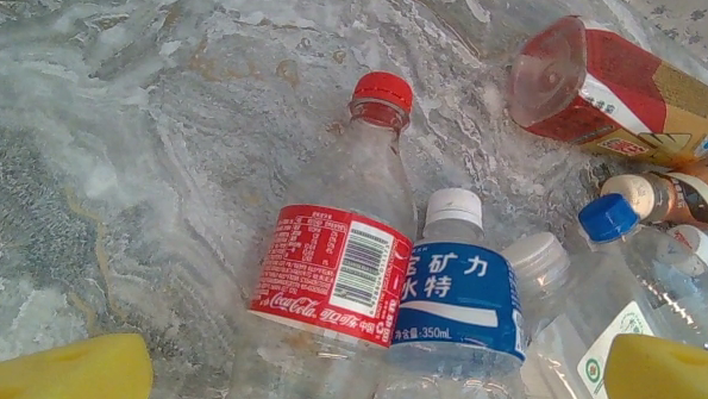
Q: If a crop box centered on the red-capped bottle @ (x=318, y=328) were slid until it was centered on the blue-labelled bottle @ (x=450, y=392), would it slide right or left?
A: right
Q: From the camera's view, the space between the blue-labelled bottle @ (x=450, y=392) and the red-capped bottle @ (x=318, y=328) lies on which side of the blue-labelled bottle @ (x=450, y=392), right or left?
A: left
